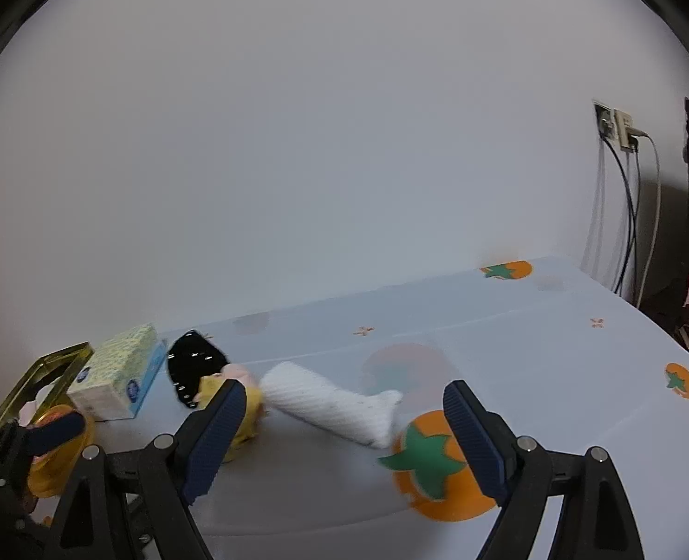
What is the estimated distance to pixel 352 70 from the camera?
0.284 meters

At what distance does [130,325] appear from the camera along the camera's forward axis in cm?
37.8

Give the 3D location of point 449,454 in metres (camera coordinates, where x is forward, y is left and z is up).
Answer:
(0.152, -0.070, -0.112)

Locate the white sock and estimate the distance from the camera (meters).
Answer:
(336,404), 0.176 meters

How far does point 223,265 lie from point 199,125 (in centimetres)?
19.4

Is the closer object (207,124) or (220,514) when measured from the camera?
(220,514)

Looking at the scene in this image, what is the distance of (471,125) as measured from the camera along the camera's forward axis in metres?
0.324

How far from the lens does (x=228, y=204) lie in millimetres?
336

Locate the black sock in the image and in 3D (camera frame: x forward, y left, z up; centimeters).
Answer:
(194, 362), at (22.1, 13.4, -7.1)

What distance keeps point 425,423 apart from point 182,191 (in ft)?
1.231

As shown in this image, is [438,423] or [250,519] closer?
[250,519]

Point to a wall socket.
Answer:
[621, 124]

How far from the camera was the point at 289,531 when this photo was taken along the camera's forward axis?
0.117 m

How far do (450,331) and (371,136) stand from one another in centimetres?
24.8

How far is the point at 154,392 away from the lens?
0.256 metres

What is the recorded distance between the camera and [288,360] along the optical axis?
11.23 inches

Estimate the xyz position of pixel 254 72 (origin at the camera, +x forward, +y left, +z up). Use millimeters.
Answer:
(271, 109, 259)

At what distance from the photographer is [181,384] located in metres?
0.208

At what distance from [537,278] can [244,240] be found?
411 mm

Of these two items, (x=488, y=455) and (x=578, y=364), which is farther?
(x=578, y=364)
